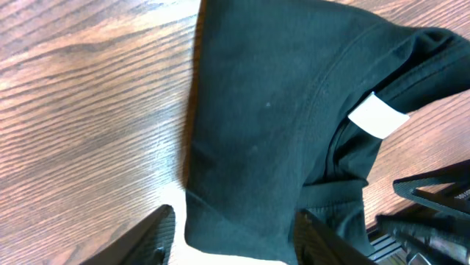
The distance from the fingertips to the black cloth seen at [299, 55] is 13.6 cm.
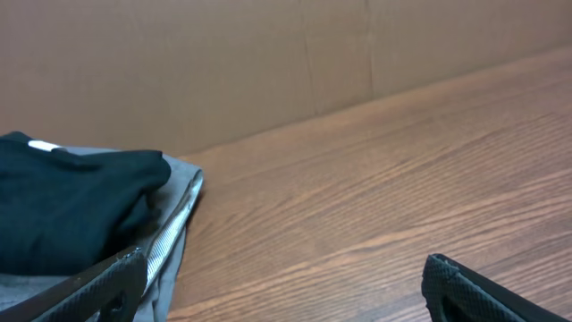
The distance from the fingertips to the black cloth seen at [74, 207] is 26.4 cm.
